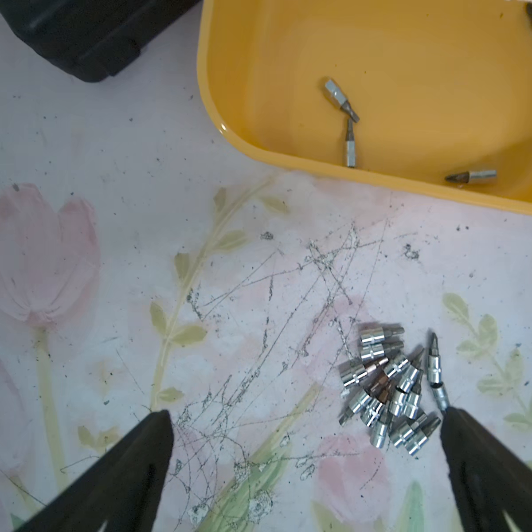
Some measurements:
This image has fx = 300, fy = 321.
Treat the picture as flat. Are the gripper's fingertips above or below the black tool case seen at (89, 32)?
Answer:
The gripper's fingertips appear below the black tool case seen at (89, 32) in the picture.
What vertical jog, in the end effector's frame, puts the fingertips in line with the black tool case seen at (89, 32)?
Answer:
Go 12cm up.
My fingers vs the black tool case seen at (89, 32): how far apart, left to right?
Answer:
14cm left, roughly.
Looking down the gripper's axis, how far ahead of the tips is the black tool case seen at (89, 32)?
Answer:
17cm along the approach axis.
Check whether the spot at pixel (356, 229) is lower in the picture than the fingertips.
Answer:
No.
